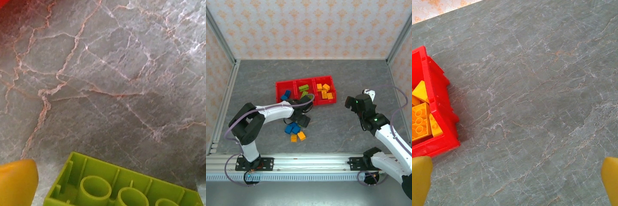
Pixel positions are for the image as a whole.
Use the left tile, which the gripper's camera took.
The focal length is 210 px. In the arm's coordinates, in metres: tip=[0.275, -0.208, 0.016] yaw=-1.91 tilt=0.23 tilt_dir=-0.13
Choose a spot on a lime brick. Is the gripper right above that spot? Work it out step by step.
Lime brick: pixel (107, 198)
Going straight down, the gripper lands at: (118, 171)
Error right in the picture ~ -0.003 m
Error up in the picture ~ 0.001 m
Picture right, in the arm's axes = (cos(yaw), sin(yaw)) = (cos(-1.91), sin(-1.91)) = (-0.333, -0.943)
Picture up, in the arm's axes = (-sin(yaw), cos(yaw)) = (0.943, -0.333)
Move = error right * picture right + error up * picture up = -0.003 * (-0.333, -0.943) + 0.001 * (0.943, -0.333) = (0.002, 0.002) m
New position = tip + move = (0.275, -0.208) + (0.002, 0.002) = (0.277, -0.206) m
Length of the move = sqrt(0.002**2 + 0.002**2) = 0.003 m
Lined up (within 0.02 m)? 0.003 < 0.02, so yes
